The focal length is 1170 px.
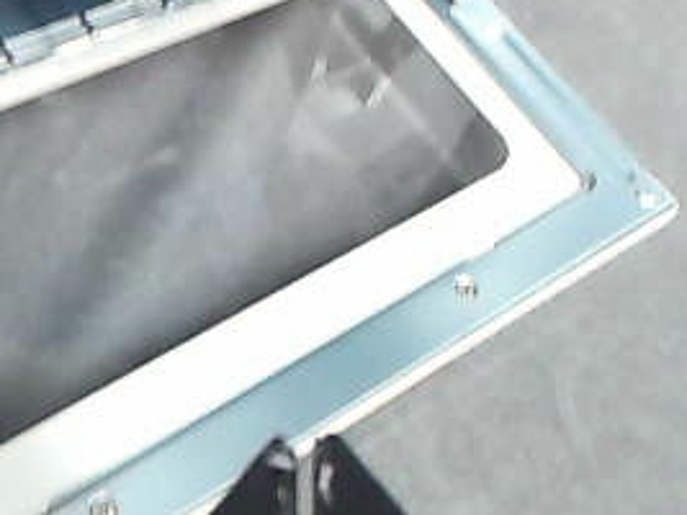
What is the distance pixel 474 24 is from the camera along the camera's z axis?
1.334ft

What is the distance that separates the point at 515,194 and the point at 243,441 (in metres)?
0.123

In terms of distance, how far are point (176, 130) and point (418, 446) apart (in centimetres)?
12.9

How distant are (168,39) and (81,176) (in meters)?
0.065

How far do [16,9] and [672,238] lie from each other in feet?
0.784

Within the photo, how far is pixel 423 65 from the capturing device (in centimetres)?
42.9

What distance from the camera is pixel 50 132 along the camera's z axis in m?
0.369

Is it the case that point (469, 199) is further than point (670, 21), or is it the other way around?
point (670, 21)

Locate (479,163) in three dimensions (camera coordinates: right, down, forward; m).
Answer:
(0.048, -0.033, 0.414)

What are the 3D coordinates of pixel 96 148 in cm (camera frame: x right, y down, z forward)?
(-7.9, -3.5, 37.1)

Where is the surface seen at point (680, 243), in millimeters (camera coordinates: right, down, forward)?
(120, -5, 423)

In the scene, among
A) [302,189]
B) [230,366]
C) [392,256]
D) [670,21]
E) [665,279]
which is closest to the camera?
[230,366]

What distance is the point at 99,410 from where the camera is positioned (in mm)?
291

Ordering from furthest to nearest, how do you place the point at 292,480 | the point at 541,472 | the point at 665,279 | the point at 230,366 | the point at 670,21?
the point at 670,21
the point at 665,279
the point at 541,472
the point at 230,366
the point at 292,480

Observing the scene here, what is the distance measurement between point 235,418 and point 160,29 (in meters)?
0.162

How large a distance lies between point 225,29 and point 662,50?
180mm

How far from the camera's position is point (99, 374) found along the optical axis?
335 millimetres

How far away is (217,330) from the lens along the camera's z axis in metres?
0.310

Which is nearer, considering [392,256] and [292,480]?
[292,480]

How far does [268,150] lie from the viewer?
1.280 ft

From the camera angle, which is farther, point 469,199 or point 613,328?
point 613,328

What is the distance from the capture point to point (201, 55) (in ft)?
1.317

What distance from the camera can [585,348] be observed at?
38.8 centimetres
